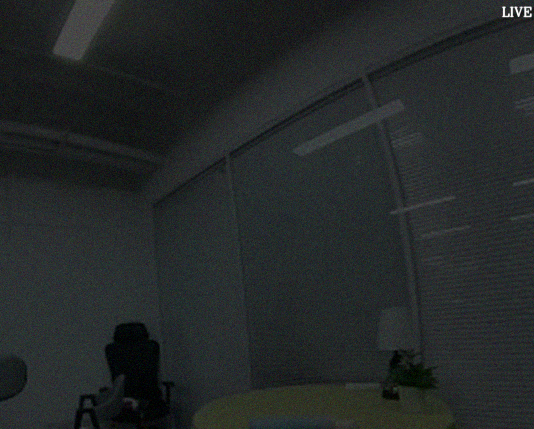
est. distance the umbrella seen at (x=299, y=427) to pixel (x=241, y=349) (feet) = 4
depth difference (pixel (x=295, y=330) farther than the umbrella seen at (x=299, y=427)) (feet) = 3
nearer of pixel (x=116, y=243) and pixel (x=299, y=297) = pixel (x=299, y=297)
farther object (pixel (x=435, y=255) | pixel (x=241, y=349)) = pixel (x=241, y=349)
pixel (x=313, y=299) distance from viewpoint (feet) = 6
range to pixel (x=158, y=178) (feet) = 10
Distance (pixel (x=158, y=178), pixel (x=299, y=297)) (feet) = 6
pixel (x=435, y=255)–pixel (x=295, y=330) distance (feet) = 3
